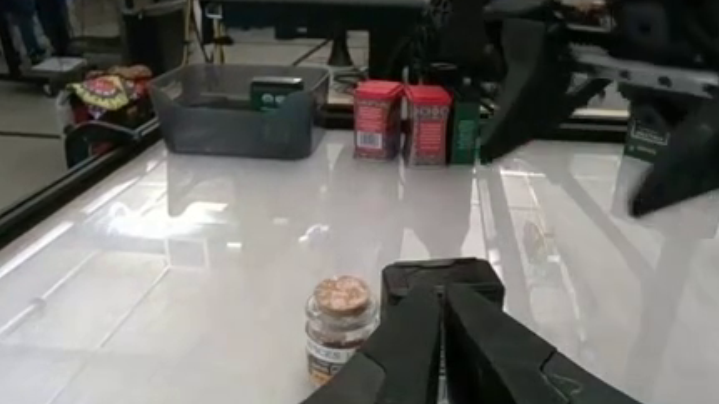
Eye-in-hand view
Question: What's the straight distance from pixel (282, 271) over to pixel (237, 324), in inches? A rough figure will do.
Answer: 3

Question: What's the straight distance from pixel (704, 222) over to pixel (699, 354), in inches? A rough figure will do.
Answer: 8

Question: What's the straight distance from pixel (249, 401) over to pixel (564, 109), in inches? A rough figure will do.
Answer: 9

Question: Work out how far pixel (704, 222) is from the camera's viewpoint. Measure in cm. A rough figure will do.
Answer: 50

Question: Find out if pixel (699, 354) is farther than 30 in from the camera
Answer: no

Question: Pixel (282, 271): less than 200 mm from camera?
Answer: no

